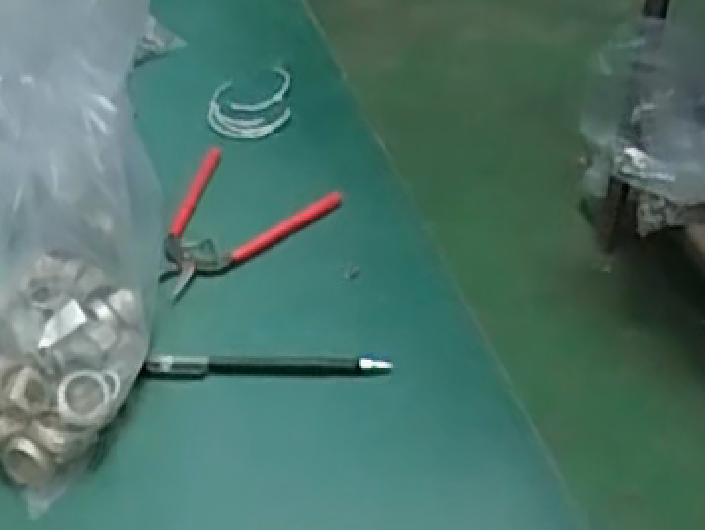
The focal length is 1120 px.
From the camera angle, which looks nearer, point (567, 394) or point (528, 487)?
point (528, 487)

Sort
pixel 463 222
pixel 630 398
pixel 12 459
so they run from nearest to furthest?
pixel 12 459
pixel 630 398
pixel 463 222

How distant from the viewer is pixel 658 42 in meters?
1.501

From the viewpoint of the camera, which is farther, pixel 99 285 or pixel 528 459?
pixel 99 285

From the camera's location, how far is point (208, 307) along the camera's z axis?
2.324 ft

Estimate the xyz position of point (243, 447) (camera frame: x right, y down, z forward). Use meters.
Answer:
(-0.064, 0.107, 0.658)

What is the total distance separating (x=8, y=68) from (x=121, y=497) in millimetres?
257

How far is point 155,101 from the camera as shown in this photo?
0.886 metres

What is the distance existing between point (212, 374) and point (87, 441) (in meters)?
0.088

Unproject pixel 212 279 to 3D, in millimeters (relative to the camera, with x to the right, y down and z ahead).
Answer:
(-93, 10, 736)

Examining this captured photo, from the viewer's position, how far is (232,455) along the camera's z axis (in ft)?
2.148

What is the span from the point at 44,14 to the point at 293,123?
0.775ft

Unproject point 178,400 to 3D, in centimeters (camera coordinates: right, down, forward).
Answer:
(-10.5, 8.2, 67.4)

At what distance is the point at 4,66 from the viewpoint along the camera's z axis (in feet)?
2.105

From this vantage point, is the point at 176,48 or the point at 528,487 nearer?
the point at 528,487

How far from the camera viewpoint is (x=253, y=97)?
89.6 centimetres

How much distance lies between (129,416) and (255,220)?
17.2 cm

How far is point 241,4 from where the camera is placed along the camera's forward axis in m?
1.008

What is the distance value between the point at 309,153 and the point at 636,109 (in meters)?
0.775

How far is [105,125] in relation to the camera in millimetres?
659

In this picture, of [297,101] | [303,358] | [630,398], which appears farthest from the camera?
[630,398]

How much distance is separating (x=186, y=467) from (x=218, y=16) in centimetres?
47.8

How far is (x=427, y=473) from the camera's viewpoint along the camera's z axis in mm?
643
